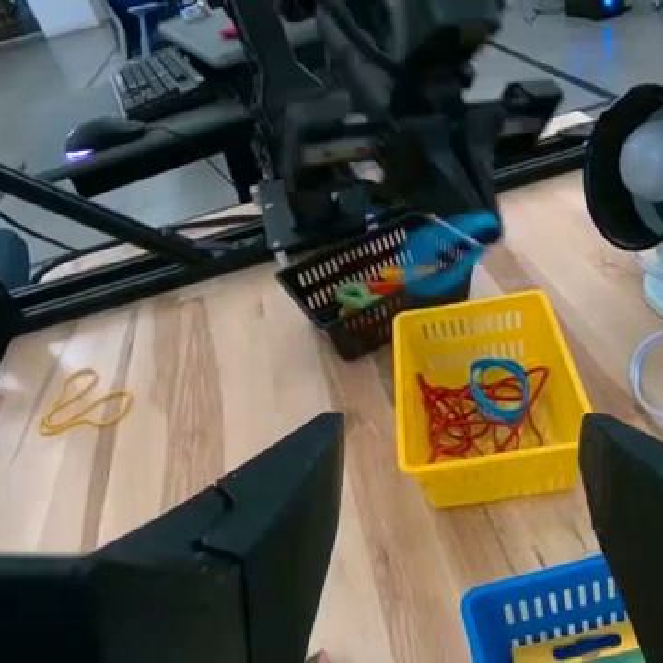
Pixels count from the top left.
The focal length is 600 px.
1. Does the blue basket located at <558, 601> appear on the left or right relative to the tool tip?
right
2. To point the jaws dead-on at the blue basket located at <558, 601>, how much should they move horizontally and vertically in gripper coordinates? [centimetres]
right 6.1, then down 15.8
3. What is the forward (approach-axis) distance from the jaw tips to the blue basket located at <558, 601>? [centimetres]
11.9
